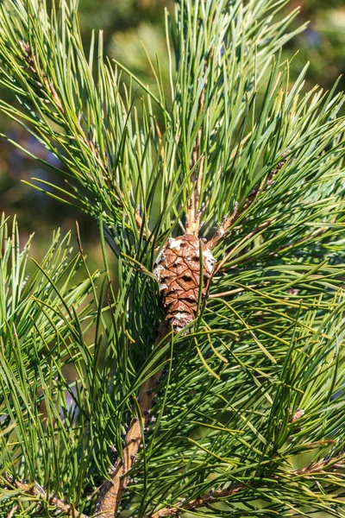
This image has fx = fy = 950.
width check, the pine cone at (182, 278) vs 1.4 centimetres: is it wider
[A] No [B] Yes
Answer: B
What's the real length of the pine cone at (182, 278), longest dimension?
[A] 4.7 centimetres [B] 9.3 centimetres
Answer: A
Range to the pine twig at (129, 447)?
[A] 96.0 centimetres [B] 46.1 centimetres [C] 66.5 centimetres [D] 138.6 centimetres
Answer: B
